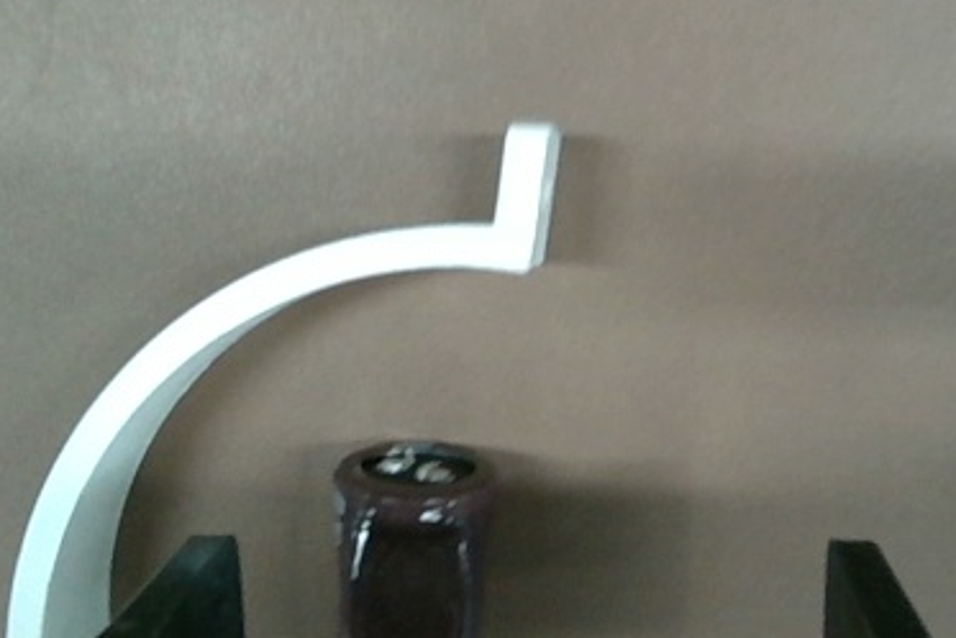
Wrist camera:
[INFO] end effector tip to the dark electrolytic capacitor at (x=413, y=500) distance: 2.7 cm.
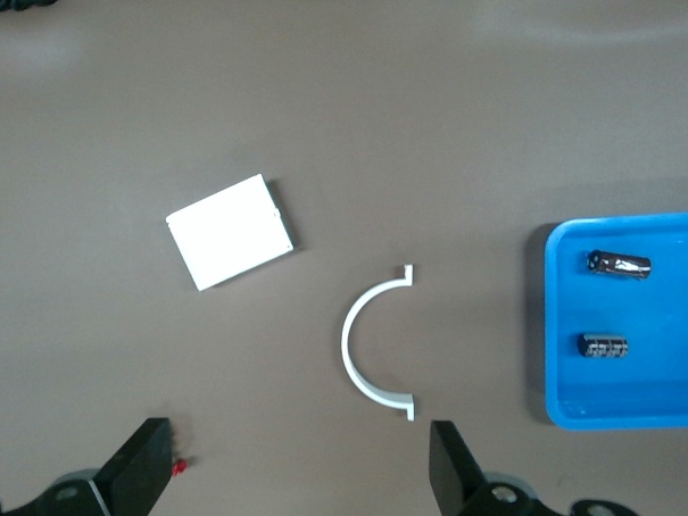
[INFO] end effector tip to the white curved plastic clip at (x=396, y=400) distance: 42.4 cm.
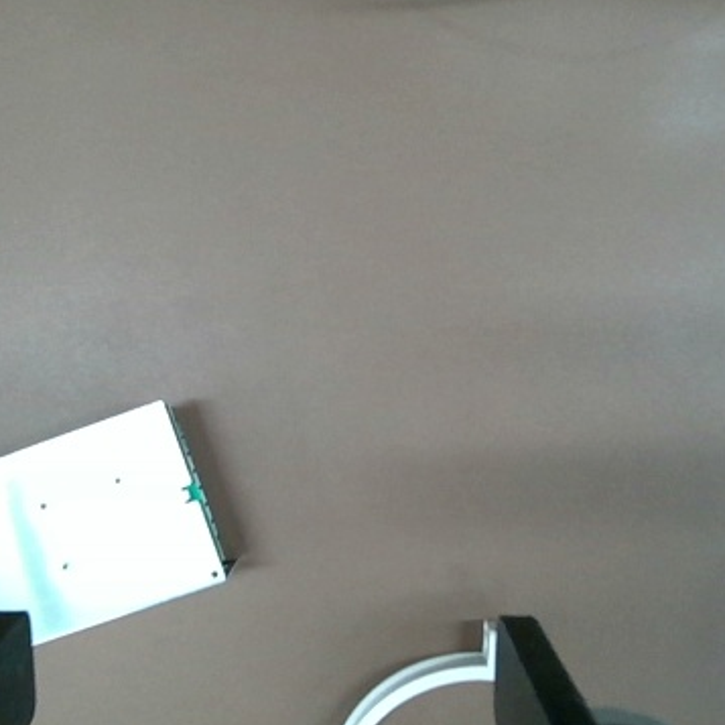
[INFO] end effector tip to the white curved plastic clip at (x=462, y=667) distance: 28.1 cm.
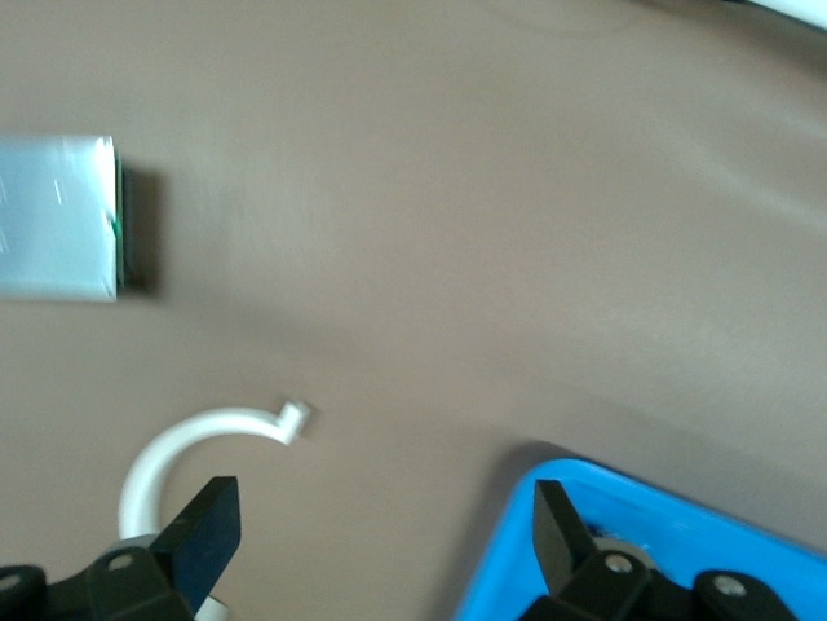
[INFO] end effector tip to the white curved plastic clip at (x=138, y=516) distance: 28.4 cm.
